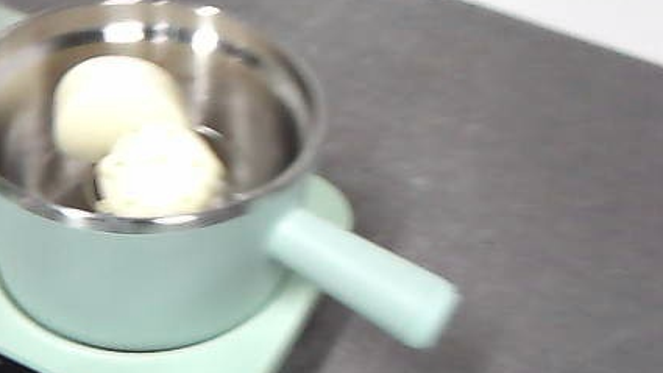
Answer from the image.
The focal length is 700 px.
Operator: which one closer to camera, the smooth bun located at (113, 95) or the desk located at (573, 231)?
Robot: Looks like the smooth bun.
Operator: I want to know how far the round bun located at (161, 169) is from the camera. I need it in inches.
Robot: Somewhere near 12.3 in.
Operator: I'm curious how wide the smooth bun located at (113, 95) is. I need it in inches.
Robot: Best guess: 1.6 in.
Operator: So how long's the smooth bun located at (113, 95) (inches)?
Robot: I make the smooth bun located at (113, 95) about 2.4 in.
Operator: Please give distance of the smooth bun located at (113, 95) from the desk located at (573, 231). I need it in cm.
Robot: 33.7 cm
